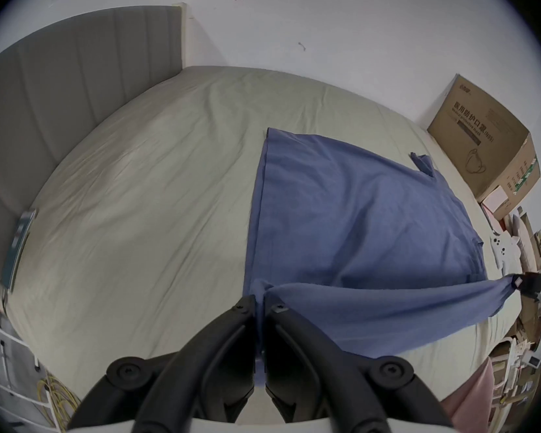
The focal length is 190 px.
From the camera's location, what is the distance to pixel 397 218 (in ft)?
0.924

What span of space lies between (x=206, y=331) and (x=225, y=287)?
11.2cm

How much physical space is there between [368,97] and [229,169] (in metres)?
1.003

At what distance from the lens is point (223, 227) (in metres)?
0.214

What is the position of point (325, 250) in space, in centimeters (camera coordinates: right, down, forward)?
(6.7, 4.2, 22.0)

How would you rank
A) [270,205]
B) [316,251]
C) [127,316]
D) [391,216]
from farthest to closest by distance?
[391,216]
[270,205]
[316,251]
[127,316]

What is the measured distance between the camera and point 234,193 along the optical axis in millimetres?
247

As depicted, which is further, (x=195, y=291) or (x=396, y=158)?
(x=396, y=158)

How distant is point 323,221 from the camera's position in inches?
9.69

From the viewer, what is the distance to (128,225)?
190 millimetres

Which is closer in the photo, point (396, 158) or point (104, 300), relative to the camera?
point (104, 300)

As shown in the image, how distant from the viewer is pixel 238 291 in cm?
17.6

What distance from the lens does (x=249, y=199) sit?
0.804 feet

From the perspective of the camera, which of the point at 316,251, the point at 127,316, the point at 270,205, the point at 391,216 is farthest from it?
the point at 391,216

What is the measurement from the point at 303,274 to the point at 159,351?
0.563 ft

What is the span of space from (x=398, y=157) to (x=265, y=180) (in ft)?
1.375

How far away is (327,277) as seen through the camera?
199 mm

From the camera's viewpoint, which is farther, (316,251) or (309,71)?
(309,71)

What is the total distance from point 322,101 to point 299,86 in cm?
15.3

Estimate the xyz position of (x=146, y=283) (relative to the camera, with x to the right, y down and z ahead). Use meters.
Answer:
(-0.131, 0.071, 0.159)

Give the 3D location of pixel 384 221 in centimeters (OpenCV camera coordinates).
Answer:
(18.8, 0.8, 26.9)

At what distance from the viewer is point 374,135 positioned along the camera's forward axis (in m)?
0.471

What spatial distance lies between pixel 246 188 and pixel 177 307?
17.4cm
